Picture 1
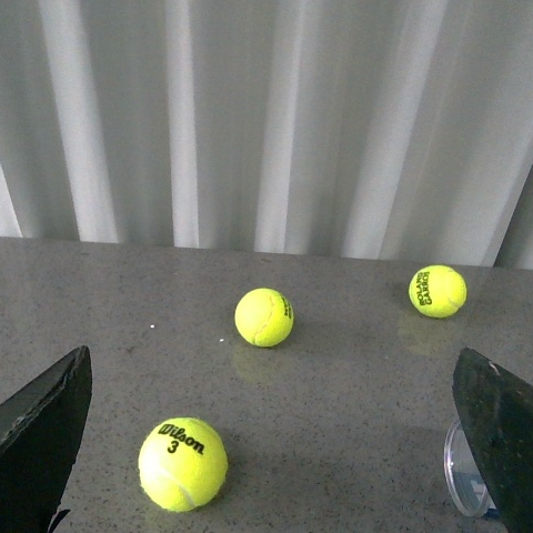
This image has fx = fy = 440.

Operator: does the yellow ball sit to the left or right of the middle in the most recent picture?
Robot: left
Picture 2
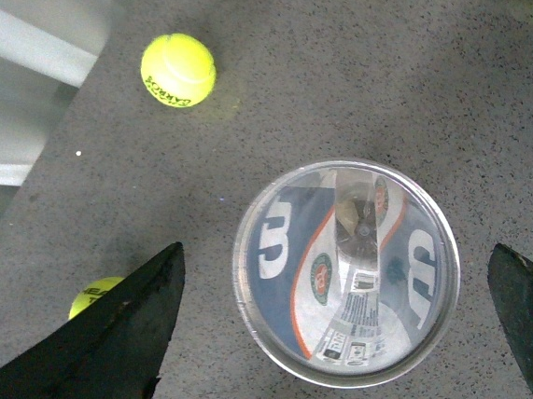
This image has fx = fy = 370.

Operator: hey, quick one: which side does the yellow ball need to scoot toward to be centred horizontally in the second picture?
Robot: right
